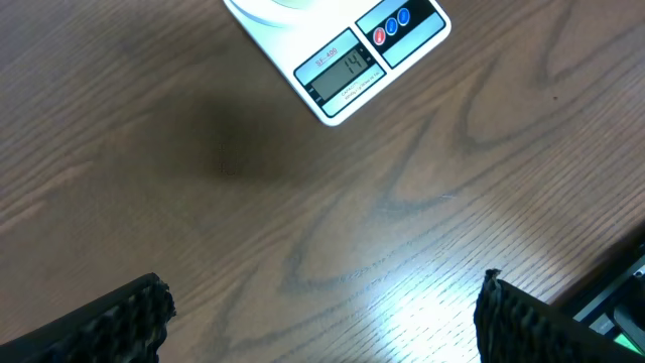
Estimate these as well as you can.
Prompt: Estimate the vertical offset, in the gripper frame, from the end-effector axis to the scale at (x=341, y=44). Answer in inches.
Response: up by 2.1

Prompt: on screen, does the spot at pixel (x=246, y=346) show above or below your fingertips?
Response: below

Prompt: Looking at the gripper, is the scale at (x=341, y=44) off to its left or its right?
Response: right

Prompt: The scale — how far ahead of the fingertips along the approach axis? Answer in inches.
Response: 9.8

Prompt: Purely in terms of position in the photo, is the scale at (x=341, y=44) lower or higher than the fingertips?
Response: higher

